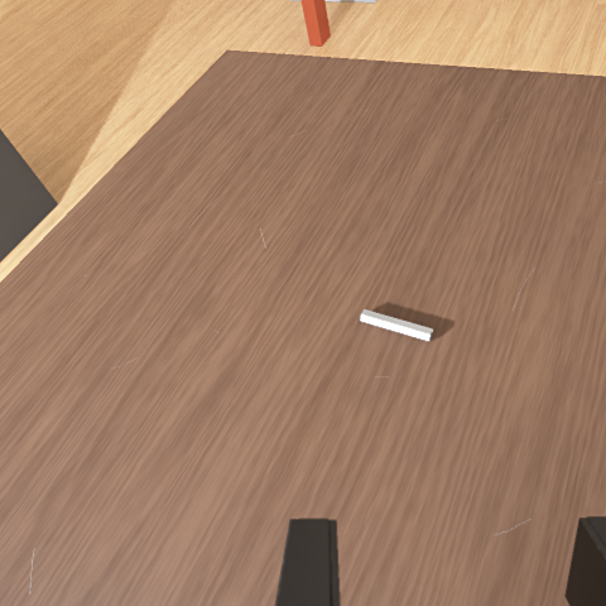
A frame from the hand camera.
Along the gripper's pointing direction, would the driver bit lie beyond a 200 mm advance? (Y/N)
N.
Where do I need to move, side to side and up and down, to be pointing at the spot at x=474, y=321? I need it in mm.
34 to the right, 11 up
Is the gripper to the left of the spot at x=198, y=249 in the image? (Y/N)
N.
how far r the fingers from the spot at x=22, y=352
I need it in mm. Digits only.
221
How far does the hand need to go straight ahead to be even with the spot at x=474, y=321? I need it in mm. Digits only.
111
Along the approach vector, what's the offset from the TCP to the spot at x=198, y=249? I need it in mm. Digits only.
175
